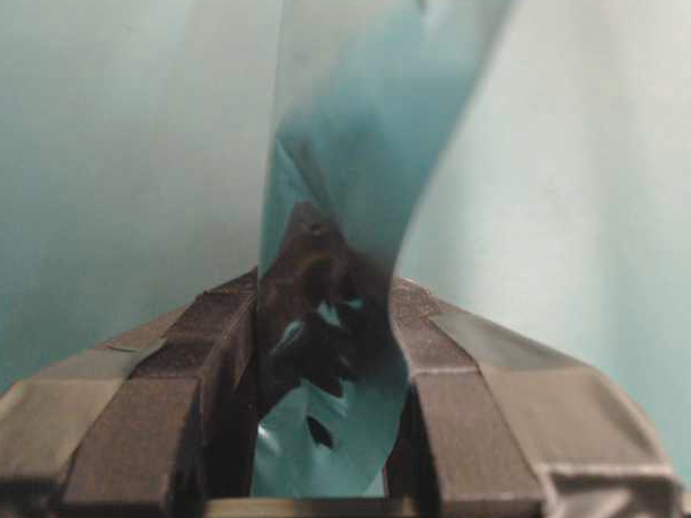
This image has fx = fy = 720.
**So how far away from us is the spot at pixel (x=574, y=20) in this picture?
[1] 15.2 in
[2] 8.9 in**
[2] 8.9 in

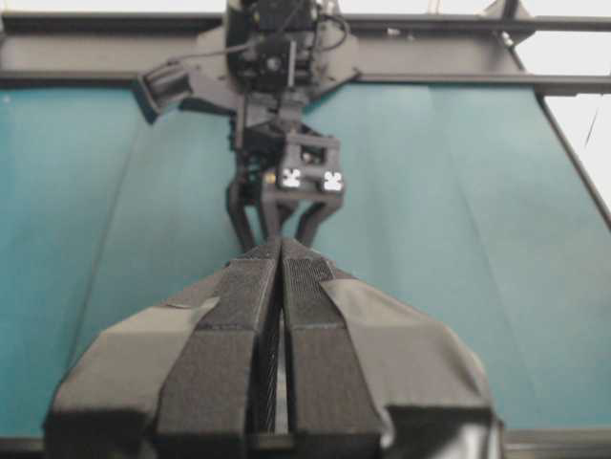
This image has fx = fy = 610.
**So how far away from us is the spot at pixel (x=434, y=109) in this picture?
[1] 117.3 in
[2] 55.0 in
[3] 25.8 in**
[3] 25.8 in

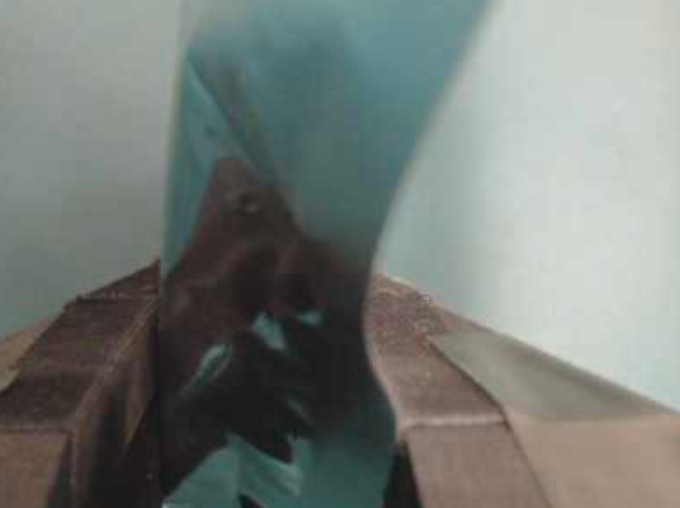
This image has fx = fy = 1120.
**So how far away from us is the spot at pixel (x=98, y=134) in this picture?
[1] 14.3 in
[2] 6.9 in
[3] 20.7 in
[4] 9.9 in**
[2] 6.9 in

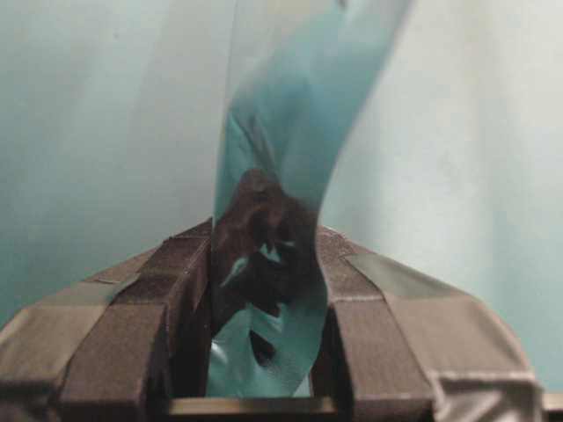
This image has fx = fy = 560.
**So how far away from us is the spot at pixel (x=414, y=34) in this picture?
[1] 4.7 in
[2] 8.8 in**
[2] 8.8 in

